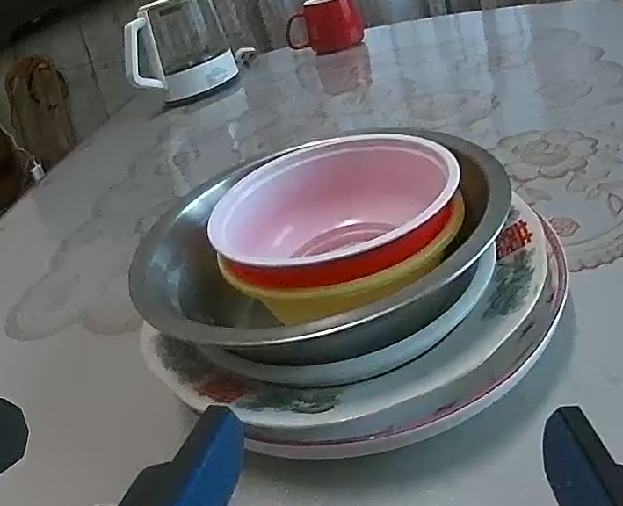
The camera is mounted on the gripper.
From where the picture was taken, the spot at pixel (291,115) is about 60.4 cm away.
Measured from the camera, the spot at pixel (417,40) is 75.4 cm away.
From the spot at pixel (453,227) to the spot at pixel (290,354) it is 8.3 cm.
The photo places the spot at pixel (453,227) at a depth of 21.5 cm.
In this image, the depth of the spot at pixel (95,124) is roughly 233.6 cm.
